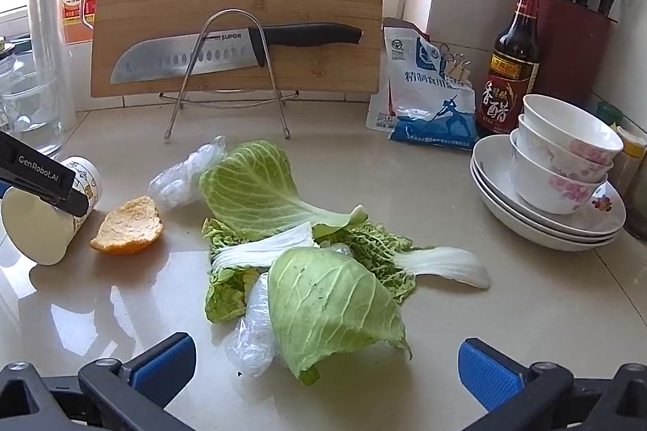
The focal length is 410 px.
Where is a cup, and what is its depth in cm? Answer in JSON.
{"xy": [39, 228], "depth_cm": 26.3}
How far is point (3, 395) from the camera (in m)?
0.06
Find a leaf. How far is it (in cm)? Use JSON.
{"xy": [328, 305], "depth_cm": 20.0}
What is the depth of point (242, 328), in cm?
23.3
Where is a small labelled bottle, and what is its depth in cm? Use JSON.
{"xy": [514, 60], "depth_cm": 44.9}
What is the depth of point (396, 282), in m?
0.31
